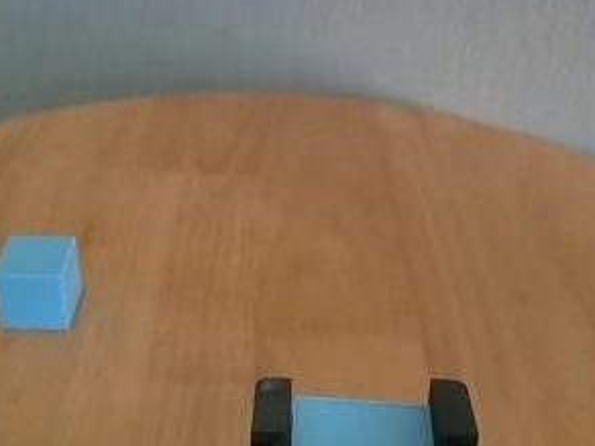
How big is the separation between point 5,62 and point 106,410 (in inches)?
20.22

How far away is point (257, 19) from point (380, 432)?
1.579 feet

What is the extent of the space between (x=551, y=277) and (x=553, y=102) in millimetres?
157

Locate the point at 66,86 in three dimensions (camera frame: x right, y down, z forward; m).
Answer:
(-0.209, -0.124, 0.724)

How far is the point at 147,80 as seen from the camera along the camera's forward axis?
26.60 inches

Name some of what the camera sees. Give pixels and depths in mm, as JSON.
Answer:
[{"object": "light blue block", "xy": [37, 286], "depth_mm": 347}]

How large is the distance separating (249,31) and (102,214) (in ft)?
0.748

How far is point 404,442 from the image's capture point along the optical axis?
6.14 inches

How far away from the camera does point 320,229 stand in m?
0.438

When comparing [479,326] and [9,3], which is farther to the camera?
[9,3]

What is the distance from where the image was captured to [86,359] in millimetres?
349

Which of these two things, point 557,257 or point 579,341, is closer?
point 579,341

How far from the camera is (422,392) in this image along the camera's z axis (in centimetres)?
34.3

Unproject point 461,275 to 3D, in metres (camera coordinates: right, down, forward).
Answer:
(0.084, 0.027, 0.411)

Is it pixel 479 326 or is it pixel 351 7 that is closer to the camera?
pixel 479 326

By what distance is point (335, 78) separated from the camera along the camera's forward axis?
589 millimetres

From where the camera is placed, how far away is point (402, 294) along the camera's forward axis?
396 mm

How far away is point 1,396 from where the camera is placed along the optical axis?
329 millimetres
